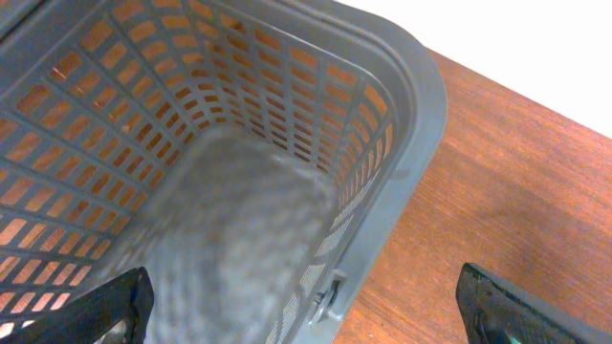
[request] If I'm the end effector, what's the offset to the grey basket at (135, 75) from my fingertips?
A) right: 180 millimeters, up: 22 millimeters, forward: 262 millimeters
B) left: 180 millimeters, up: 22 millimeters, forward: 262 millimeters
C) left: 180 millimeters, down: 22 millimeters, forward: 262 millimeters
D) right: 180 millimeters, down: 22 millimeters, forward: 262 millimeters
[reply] B
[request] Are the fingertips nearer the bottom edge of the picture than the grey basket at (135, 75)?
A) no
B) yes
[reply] B
